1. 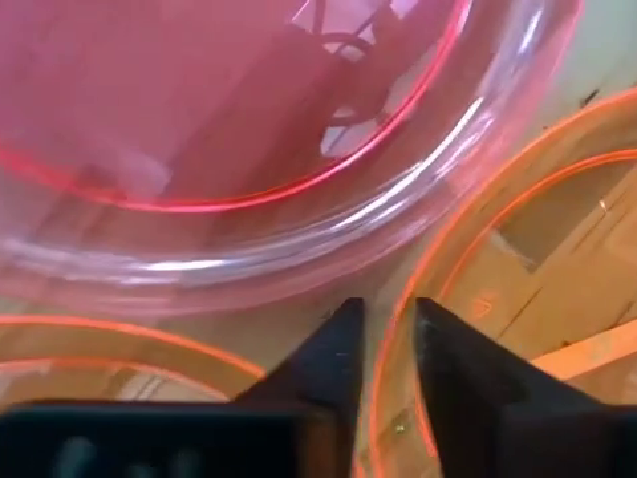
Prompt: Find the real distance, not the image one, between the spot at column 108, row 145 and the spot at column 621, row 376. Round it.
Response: 16 centimeters.

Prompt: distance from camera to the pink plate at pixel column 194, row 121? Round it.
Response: 8 centimeters.

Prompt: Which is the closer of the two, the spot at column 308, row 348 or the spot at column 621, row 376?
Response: The spot at column 308, row 348.

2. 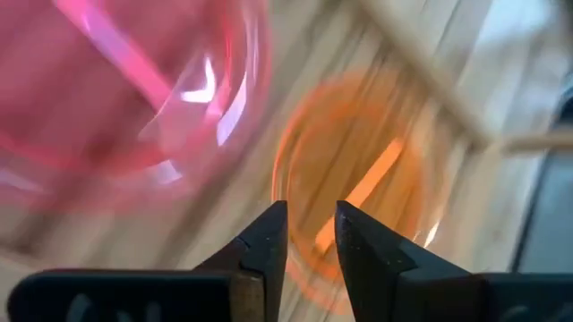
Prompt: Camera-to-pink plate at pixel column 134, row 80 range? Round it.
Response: 15 centimeters.

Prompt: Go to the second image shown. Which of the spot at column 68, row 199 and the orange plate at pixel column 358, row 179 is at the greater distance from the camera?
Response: The orange plate at pixel column 358, row 179.

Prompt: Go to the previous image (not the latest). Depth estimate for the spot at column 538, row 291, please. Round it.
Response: 11 centimeters.

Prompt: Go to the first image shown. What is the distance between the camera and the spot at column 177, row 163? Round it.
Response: 9 centimeters.

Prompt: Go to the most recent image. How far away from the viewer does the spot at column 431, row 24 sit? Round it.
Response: 27 centimeters.

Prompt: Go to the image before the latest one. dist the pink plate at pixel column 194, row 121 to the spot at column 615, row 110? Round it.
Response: 10 centimeters.

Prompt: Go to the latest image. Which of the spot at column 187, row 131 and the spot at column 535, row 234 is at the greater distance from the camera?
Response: The spot at column 535, row 234.

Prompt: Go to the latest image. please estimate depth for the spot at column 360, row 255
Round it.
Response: 8 centimeters.

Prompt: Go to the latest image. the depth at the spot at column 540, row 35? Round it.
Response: 38 centimeters.

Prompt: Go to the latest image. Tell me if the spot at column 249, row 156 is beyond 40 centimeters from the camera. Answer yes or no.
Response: No.

